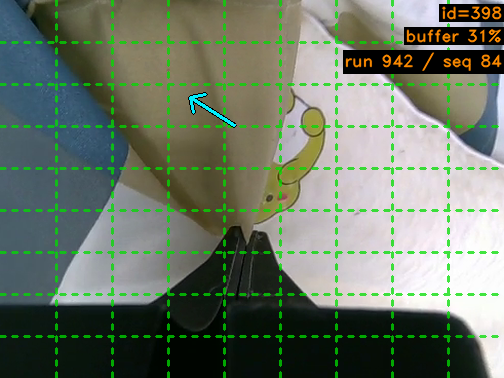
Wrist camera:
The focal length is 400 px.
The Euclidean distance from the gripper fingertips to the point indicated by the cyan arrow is 89 mm.
